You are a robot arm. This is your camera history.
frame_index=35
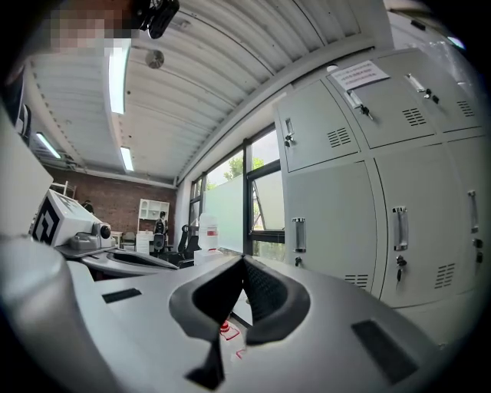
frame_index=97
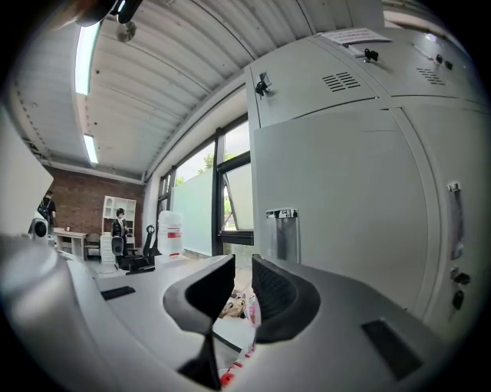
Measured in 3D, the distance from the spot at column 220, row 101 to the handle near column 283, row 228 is 1.70 metres.
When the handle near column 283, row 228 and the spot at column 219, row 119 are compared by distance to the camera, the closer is the handle near column 283, row 228.
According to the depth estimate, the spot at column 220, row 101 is 1.22 metres from the camera.
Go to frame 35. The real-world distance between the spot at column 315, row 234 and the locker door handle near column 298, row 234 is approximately 0.06 metres.
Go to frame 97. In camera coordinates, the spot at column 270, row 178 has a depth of 0.20 metres.
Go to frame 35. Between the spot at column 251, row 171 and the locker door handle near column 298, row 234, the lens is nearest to the locker door handle near column 298, row 234.
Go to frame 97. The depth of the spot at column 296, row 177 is 0.18 metres.
